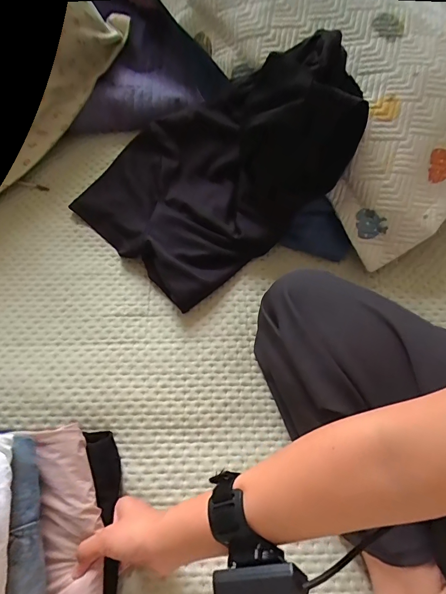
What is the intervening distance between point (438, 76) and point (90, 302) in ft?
1.802

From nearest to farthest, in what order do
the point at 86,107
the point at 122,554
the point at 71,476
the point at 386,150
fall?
the point at 122,554, the point at 71,476, the point at 386,150, the point at 86,107

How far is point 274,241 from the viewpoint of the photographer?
0.540 meters

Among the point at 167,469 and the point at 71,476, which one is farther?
the point at 167,469

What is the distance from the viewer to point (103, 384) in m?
0.469

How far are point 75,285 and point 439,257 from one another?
0.525 meters

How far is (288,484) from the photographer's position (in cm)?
27.5

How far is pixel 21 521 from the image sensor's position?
12.98 inches

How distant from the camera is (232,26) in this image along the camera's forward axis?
52.9cm

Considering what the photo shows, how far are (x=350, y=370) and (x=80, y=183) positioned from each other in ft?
1.654

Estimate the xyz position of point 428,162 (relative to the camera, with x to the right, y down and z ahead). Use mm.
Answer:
(266, -174, 479)

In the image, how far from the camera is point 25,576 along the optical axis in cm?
31.4

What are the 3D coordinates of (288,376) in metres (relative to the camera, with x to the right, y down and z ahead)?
(0.073, 0.088, 0.409)

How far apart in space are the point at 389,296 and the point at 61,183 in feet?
1.775

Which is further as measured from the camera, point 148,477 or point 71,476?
point 148,477

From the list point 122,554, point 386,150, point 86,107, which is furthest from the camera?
point 86,107

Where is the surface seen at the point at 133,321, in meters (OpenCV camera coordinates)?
(-0.123, 0.035, 0.511)

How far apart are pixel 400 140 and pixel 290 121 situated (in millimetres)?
151

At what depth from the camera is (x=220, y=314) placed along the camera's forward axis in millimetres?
511

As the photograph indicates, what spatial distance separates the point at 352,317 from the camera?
383mm

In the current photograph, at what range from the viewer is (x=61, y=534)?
364mm

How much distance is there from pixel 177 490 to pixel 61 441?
0.461 feet

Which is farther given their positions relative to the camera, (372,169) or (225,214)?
(225,214)
